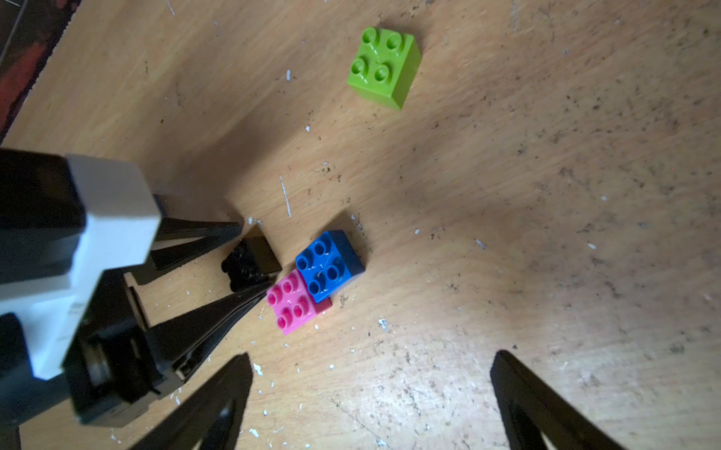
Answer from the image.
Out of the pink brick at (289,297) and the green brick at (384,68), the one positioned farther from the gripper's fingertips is the green brick.
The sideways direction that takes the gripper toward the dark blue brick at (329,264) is left.
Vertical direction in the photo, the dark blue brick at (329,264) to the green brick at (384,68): up.
